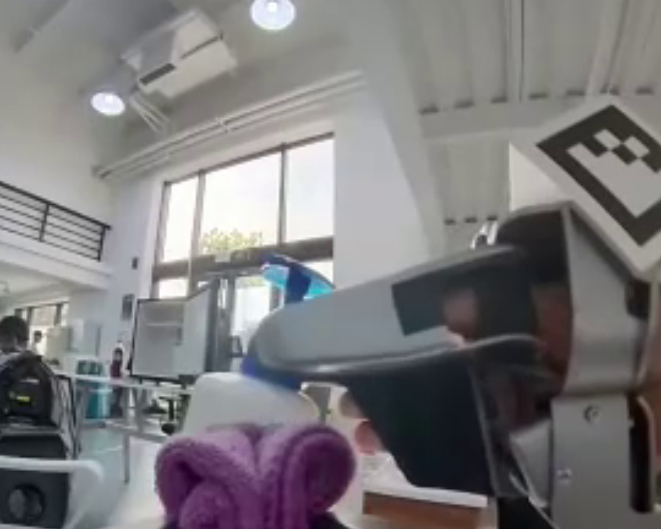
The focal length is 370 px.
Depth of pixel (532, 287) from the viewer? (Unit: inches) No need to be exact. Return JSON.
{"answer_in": 5}

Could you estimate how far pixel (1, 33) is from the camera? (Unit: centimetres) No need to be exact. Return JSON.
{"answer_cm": 388}

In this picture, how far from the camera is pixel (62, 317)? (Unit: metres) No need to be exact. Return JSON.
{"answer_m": 5.66}

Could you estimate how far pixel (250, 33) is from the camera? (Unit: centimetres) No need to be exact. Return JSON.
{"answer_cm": 485}

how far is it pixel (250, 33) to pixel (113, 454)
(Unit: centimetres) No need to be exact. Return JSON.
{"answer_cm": 549}

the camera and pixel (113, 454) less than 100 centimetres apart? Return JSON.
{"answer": false}

